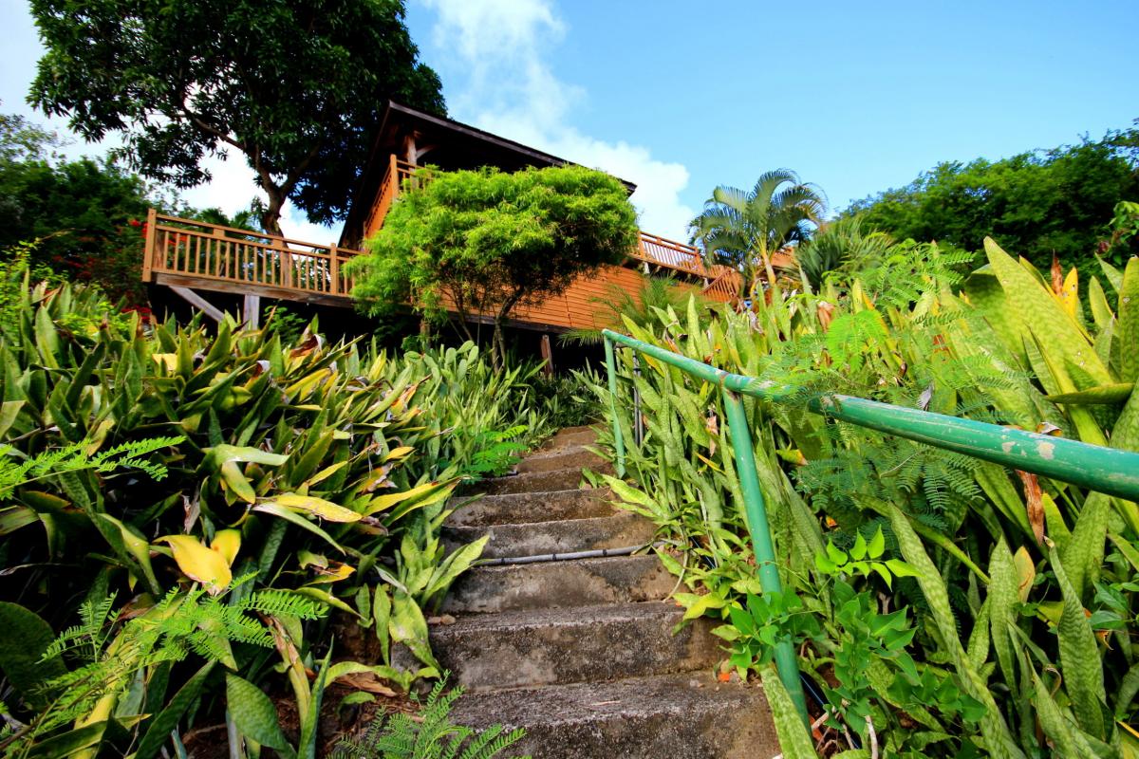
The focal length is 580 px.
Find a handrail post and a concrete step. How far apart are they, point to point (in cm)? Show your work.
Handrail post: at (762, 538), depth ≈ 144.3 cm
Concrete step: at (571, 644), depth ≈ 169.0 cm
Difference across the image ≈ 60.4 cm
Depth difference = 169.0 - 144.3 = 24.7 cm
Total distance = √(difference across the image² + depth difference²) = √(60.4² + 24.7²) = 65.3 cm
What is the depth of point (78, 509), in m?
1.54
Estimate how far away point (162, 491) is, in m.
1.68
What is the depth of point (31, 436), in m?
1.62
